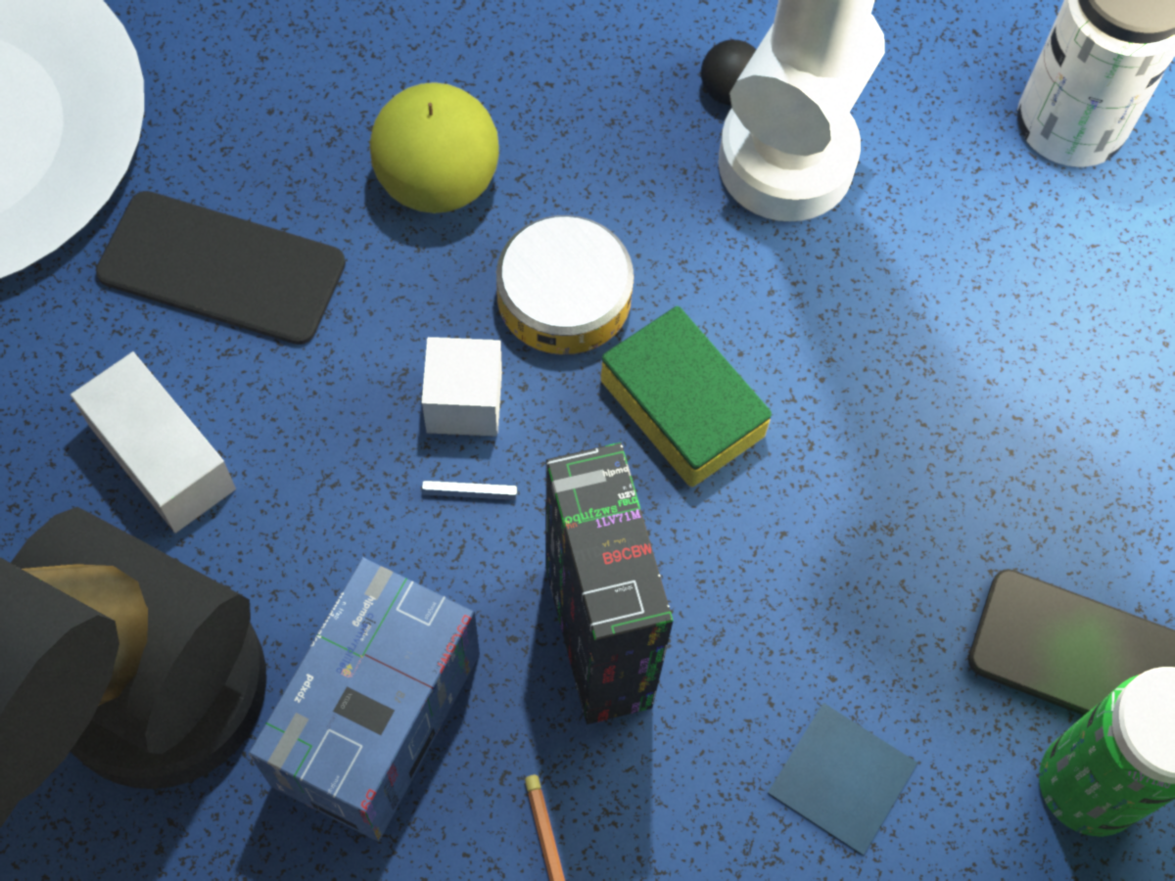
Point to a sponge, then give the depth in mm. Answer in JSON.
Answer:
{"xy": [684, 395], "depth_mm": 1000}

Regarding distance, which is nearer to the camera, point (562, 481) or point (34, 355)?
point (562, 481)

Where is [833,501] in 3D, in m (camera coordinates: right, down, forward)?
(0.149, 0.037, 1.011)

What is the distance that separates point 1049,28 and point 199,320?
612mm

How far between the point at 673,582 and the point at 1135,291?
1.191 ft

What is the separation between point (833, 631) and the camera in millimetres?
978

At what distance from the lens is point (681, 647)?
3.188ft

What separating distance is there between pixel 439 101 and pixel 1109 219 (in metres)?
0.444

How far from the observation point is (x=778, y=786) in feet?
3.078

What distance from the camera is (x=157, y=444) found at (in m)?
0.967

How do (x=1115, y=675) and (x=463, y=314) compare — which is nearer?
(x=1115, y=675)

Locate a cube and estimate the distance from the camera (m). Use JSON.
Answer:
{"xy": [462, 387], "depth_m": 0.988}

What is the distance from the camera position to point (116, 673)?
30.85 inches

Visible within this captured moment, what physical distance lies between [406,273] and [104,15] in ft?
0.911

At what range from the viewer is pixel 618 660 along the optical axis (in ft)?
2.771

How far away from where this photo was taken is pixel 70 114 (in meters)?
1.103

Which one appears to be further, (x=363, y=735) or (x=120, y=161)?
(x=120, y=161)

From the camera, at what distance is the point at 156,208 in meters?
1.073

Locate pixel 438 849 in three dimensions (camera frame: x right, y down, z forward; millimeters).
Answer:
(-82, 226, 921)
